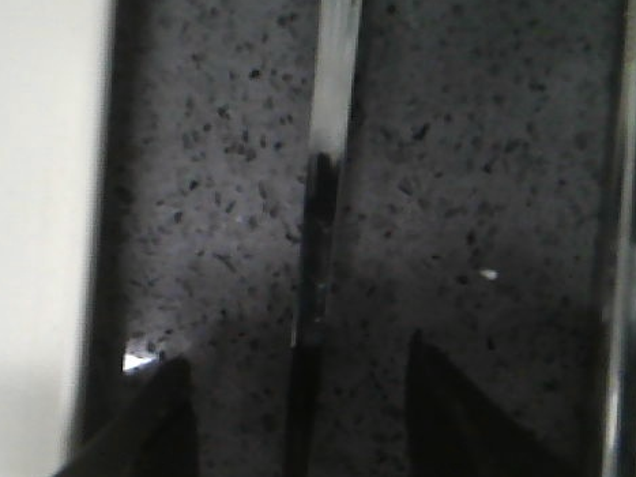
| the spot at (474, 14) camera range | 13.4 cm. |
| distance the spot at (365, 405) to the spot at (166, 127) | 6.8 cm. |
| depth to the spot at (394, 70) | 13.4 cm. |
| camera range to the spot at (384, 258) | 13.5 cm. |
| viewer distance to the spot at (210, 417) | 13.4 cm. |
